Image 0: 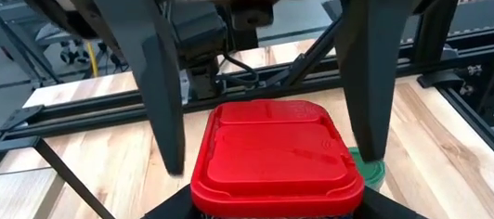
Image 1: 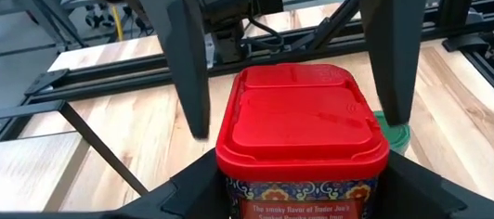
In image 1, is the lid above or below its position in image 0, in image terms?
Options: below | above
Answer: above
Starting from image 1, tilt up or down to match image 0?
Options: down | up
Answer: up
